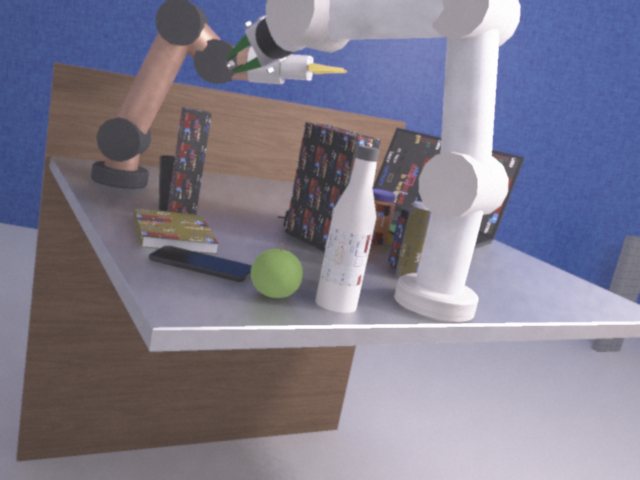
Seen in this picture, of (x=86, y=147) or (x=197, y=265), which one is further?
(x=86, y=147)

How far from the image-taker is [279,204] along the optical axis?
1.588m

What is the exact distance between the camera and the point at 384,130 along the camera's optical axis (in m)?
2.027

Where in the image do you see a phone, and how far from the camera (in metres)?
(201, 263), 1.012 metres

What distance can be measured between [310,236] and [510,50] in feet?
9.212

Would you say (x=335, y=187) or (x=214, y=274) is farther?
(x=335, y=187)

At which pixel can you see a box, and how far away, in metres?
(322, 180), 1.246 metres

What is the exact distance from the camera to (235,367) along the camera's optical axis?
2.041 metres

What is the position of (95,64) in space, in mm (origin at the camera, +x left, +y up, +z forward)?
(1202, 939, 3602)

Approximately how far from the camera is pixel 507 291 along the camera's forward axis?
1228 mm

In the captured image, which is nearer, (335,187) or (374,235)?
(335,187)

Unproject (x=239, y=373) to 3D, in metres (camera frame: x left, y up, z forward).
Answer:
(0.246, -0.408, 2.054)

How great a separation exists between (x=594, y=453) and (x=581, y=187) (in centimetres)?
182.0

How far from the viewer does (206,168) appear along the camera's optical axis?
1807 mm

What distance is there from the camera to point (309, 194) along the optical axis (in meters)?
1.274

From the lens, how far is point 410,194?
68.75 inches

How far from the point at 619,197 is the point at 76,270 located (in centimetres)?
321.9

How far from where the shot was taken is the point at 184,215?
1.235 metres

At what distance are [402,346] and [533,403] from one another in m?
0.638
